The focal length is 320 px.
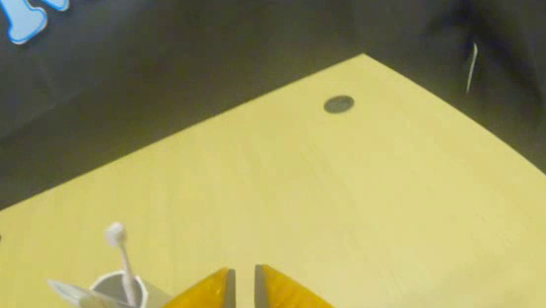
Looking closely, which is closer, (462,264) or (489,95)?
(462,264)

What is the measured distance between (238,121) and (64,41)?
40.5 centimetres

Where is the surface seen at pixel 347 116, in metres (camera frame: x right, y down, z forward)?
(0.127, -0.069, 0.523)

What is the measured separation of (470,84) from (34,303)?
1061 mm

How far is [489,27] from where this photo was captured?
493mm

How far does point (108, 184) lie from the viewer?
596 millimetres

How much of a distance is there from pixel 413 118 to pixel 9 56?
31.08 inches

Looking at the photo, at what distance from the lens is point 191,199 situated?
1.587 feet

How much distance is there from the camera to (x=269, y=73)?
2.127ft

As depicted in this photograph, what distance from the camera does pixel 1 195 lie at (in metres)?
0.663

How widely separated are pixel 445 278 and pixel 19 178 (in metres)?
0.935

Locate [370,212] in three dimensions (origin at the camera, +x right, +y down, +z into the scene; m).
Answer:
(0.117, 0.080, 0.363)

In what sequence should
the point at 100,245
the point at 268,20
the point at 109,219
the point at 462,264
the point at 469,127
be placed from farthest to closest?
the point at 268,20 → the point at 109,219 → the point at 100,245 → the point at 469,127 → the point at 462,264

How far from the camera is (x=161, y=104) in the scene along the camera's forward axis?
2.071 feet

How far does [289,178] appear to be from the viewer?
1.497ft

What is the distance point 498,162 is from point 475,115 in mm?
449

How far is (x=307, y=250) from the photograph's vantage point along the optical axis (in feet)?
1.150

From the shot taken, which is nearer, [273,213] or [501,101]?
[273,213]

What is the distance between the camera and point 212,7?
522 millimetres

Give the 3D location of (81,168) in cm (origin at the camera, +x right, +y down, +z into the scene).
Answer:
(-47.3, 4.7, 68.5)

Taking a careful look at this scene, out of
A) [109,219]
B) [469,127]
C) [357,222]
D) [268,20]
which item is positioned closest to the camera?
[357,222]

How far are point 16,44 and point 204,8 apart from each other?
409 mm

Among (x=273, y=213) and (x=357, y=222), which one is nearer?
(x=357, y=222)
